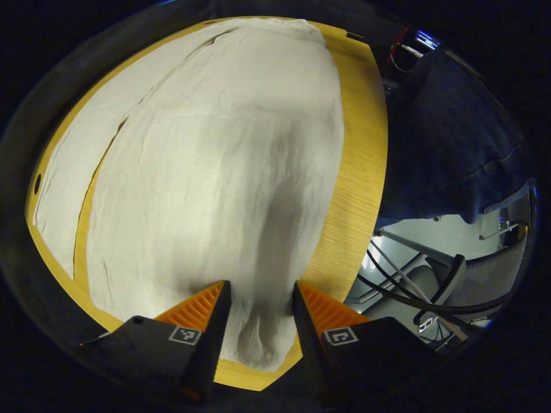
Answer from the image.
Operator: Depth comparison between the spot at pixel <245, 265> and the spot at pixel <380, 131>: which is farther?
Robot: The spot at pixel <380, 131>.
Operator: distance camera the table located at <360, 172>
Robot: About 0.160 m.
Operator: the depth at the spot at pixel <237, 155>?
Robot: About 0.151 m.
